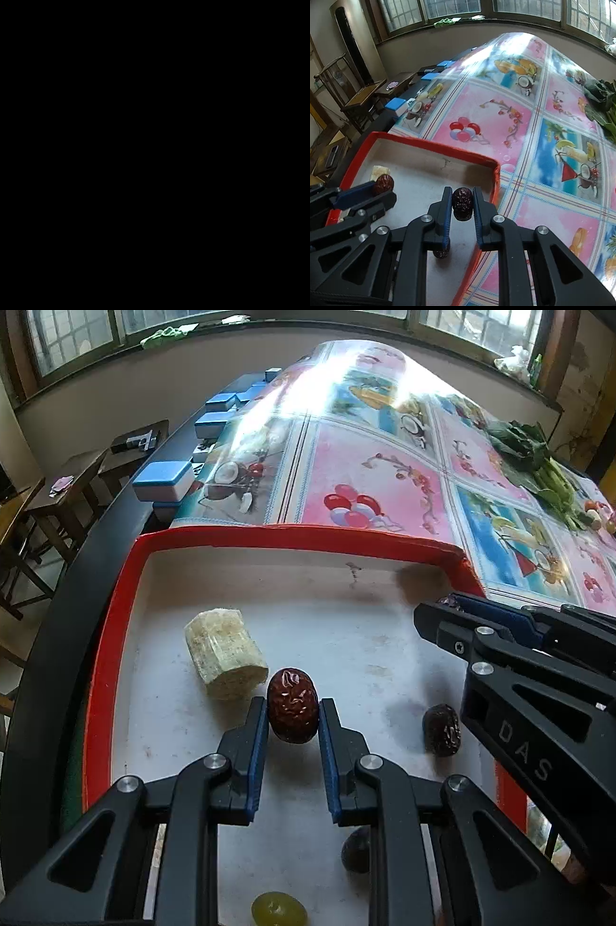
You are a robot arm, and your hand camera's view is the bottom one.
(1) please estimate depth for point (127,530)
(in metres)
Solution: Approximately 0.194 meters
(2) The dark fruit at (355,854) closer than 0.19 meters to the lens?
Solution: Yes
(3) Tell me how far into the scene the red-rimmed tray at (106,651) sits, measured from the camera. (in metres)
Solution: Approximately 0.116 meters
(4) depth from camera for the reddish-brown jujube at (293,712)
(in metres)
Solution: Approximately 0.109 meters
